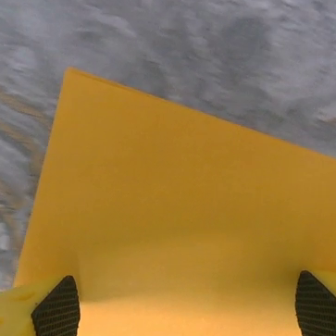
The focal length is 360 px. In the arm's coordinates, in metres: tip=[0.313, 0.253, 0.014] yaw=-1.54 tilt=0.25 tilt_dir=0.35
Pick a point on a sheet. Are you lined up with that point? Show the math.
Sheet: pixel (228, 200)
Going straight down, the gripper lands at: (187, 286)
Gap right in the picture ≈ 0.011 m
Gap up in the picture ≈ 0.025 m
Picture right, in the arm's axes = (cos(yaw), sin(yaw)) = (cos(-1.54), sin(-1.54)) = (0.031, -1.000)
Picture up, in the arm's axes = (-sin(yaw), cos(yaw)) = (1.000, 0.031)
Move = gap right × picture right + gap up × picture up = 0.011 × (0.031, -1.000) + 0.025 × (1.000, 0.031) = (0.025, -0.010) m
Goal = tip + move = (0.313, 0.253) + (0.025, -0.010) = (0.338, 0.243) m
Length of the move = √(0.025² + (-0.010)²) = 0.027 m
Lined up (within 0.02 m)? 0.027 ≥ 0.02, so no
